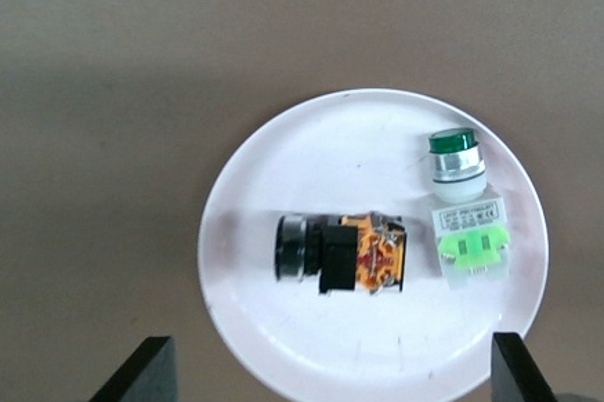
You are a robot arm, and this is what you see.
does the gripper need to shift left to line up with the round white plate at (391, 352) no
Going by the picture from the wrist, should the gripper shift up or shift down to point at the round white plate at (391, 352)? down
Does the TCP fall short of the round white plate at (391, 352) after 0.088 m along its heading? yes
